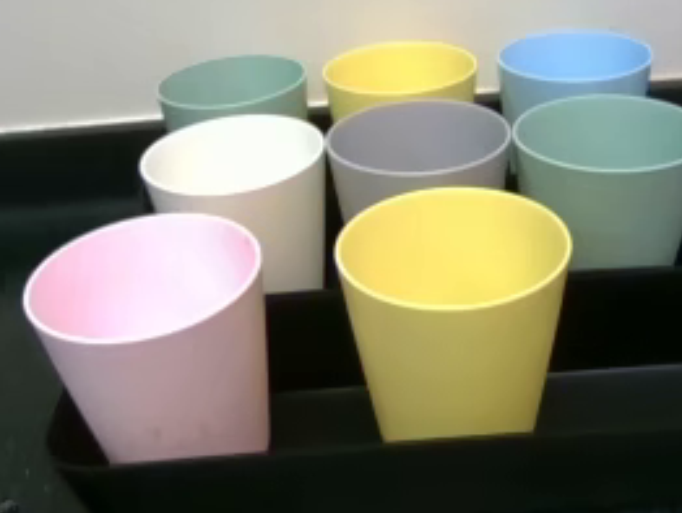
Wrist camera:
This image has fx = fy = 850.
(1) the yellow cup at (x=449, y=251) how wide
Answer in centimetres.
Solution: 6.6
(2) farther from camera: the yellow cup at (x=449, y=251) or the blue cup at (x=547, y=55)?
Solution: blue cup
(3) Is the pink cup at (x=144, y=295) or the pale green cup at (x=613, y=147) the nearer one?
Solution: pink cup
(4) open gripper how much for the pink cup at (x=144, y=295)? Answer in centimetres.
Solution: 6.9
